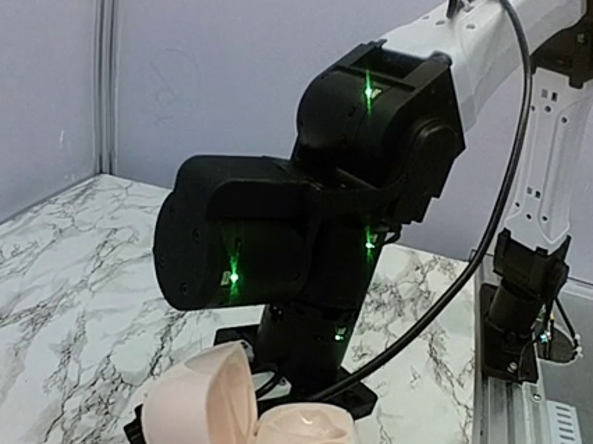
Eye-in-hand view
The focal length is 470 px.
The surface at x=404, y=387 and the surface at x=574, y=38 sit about 36 cm from each other.
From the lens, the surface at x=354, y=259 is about 24 cm away.
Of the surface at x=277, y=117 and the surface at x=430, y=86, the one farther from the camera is the surface at x=277, y=117.
